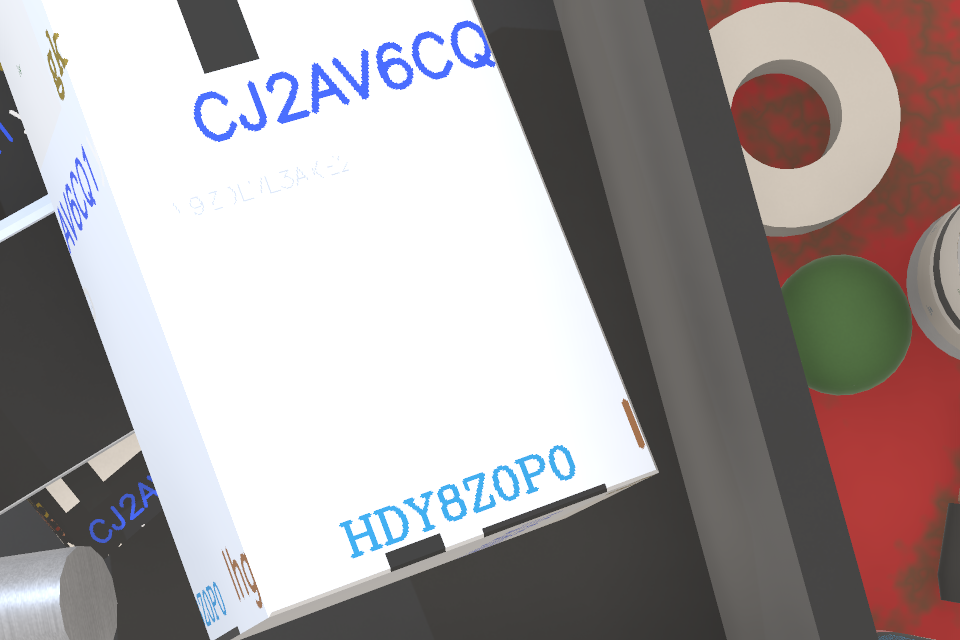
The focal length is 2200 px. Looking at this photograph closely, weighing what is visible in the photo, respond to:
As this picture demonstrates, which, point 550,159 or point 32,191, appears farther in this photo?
point 550,159

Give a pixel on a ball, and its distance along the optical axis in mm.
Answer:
(847, 323), 603 mm

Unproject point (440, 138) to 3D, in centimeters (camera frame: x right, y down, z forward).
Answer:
(-0.9, -4.1, 50.2)

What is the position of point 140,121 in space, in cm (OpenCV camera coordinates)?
(-7.4, -4.4, 48.2)

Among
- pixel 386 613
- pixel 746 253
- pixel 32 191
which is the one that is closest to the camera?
pixel 746 253

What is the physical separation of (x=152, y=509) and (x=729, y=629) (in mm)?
164

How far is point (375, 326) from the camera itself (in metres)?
0.486

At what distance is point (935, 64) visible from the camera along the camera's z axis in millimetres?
652

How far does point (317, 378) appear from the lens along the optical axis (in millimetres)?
480

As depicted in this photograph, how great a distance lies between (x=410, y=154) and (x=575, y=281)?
4.8 cm

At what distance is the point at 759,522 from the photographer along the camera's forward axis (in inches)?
20.01

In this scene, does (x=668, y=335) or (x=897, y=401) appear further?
(x=897, y=401)

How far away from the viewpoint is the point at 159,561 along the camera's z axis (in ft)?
2.067

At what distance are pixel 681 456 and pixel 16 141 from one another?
205mm

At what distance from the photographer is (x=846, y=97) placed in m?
0.631

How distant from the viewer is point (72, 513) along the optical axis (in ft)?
1.913

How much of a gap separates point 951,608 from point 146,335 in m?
0.269

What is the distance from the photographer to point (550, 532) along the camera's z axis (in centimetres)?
63.3
